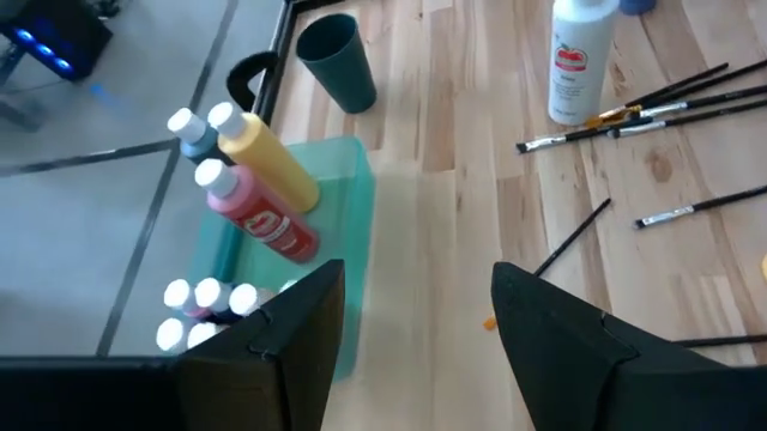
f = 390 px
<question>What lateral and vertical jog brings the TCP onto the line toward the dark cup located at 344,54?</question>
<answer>Left: 0.06 metres, then up: 0.08 metres.</answer>
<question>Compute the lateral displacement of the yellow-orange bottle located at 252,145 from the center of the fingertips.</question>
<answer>Left: 0.14 metres.</answer>
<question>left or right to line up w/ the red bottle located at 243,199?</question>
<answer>Left.</answer>
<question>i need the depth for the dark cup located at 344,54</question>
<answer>Approx. 0.44 metres.</answer>
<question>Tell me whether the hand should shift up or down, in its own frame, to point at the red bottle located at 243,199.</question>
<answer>Down.</answer>
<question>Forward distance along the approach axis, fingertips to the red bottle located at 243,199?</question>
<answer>Approx. 0.22 metres.</answer>
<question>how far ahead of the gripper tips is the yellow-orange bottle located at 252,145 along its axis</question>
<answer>Approx. 0.27 metres.</answer>
